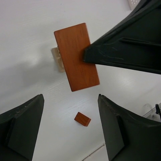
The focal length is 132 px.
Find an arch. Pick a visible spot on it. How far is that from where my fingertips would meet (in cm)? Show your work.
Where the fingertips would meet: at (70, 97), depth ≈ 14.9 cm
Arch: at (76, 56), depth ≈ 12.3 cm
Forward = object depth - fingertip depth = 12.3 - 14.9 = -2.6 cm
Right of the fingertips ≈ 0.7 cm
Down from the fingertips ≈ -4.1 cm
Distance = √(forward² + right² + down²) = √((-2.6)² + 0.7² + (-4.1)²) = 4.9 cm
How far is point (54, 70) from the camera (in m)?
0.396
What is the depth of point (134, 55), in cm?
11.8
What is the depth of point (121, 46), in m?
0.116
